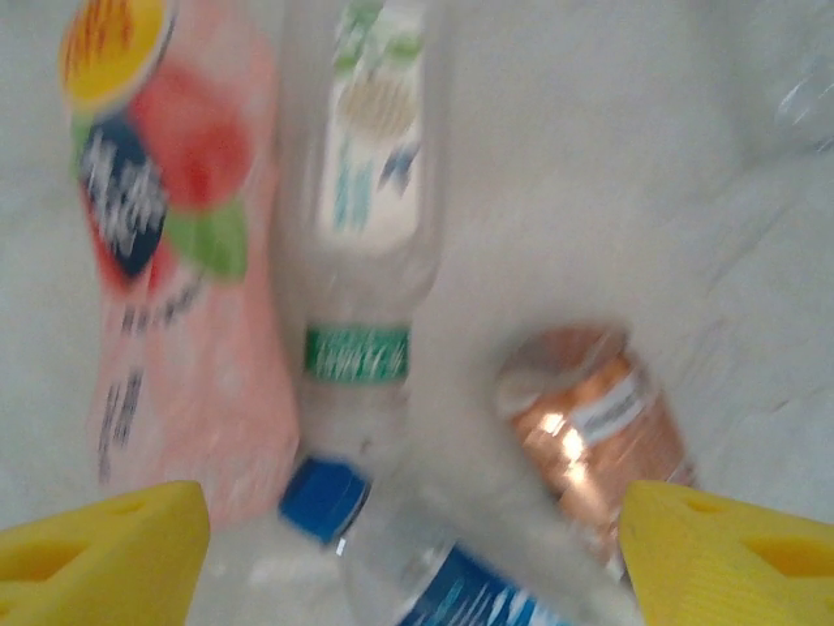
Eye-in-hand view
<question>If this photo were flipped upside down, would the blue-capped bottle located at [391, 562] appear above the copper bottle located at [593, 417]?
1: no 2: yes</question>
<answer>2</answer>
<question>Does nudging the blue-capped bottle located at [391, 562] toward the left edge of the picture mean closing in on the copper bottle located at [593, 417] sideways?
1: yes 2: no</question>
<answer>2</answer>
<question>Would cropping away the left half of this picture keep the pink bottle located at [183, 261] in view?
1: no 2: yes</question>
<answer>1</answer>
<question>Supposing the image were spun a quarter turn four times, would the blue-capped bottle located at [391, 562] lie to the right or left of the pink bottle located at [183, 261]?
1: right 2: left</question>
<answer>1</answer>
<question>Want the copper bottle located at [593, 417] closer to the image centre? Push it from which side, right or left?
1: left 2: right</question>
<answer>2</answer>
